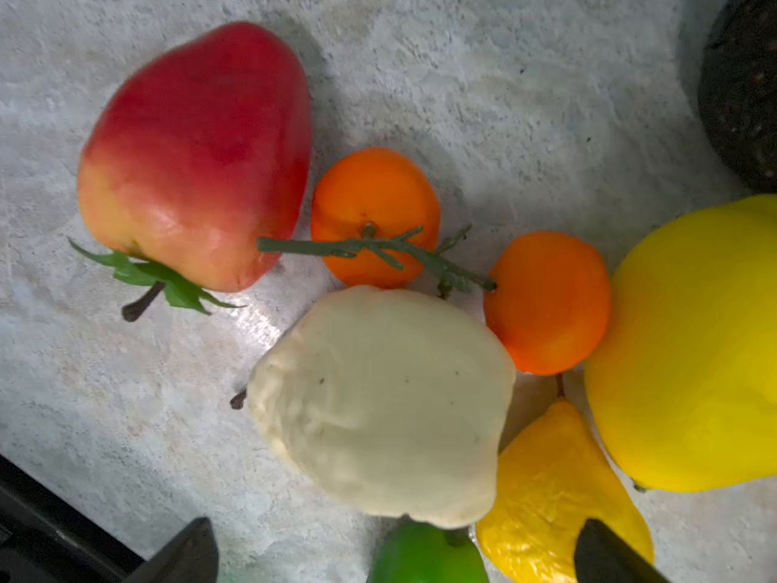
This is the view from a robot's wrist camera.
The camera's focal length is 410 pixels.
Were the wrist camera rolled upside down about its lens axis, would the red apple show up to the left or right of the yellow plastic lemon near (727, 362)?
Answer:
right
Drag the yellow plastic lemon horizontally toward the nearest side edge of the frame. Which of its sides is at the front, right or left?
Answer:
right
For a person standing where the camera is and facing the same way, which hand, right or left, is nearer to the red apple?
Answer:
left
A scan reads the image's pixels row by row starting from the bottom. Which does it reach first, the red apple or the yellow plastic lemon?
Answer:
the yellow plastic lemon
